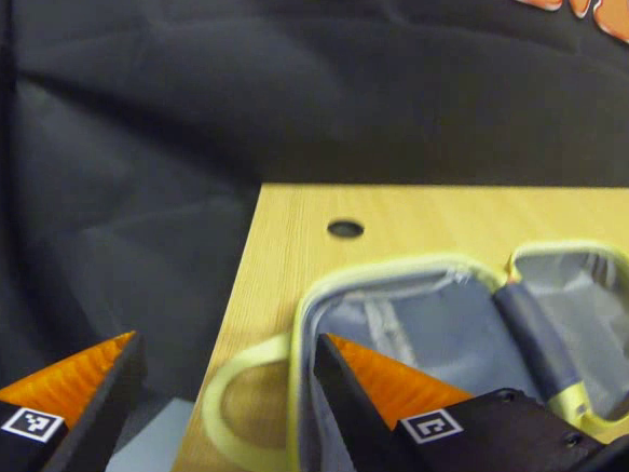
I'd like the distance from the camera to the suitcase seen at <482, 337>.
approx. 0.293 metres
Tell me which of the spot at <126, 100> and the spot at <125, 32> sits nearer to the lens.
the spot at <125, 32>
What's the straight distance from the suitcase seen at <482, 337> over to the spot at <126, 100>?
approx. 0.604 metres
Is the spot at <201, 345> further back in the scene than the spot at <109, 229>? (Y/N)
Y
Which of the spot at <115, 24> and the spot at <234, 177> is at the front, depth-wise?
the spot at <115, 24>
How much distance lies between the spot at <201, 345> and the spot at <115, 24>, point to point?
approx. 0.730 metres
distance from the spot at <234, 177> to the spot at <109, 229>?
approx. 0.258 metres
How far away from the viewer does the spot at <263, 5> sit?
approx. 0.380 metres
